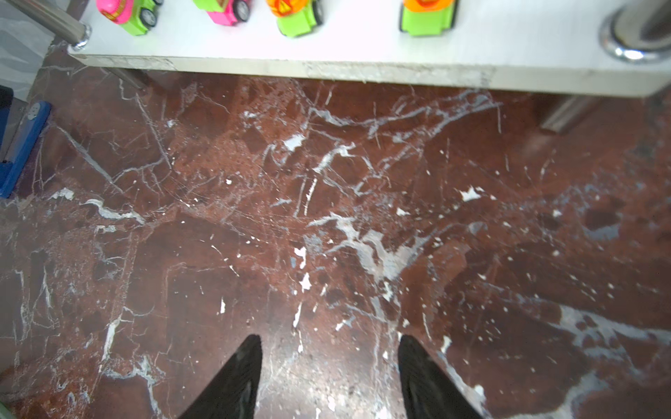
Less than 100 millimetres between the lens and the surface at (329, 104)?
[A] Yes
[B] No
B
What's the depth of the surface at (115, 97) in this frame?
[A] 721 millimetres
[B] 157 millimetres
[C] 73 millimetres
[D] 337 millimetres
D
Guess how far the surface at (237, 333) is from the lens.
[A] 205 millimetres
[B] 430 millimetres
[C] 901 millimetres
[D] 1886 millimetres
A
how far away is the surface at (329, 104) from the surface at (411, 66)
[A] 100 millimetres
[B] 46 millimetres
A
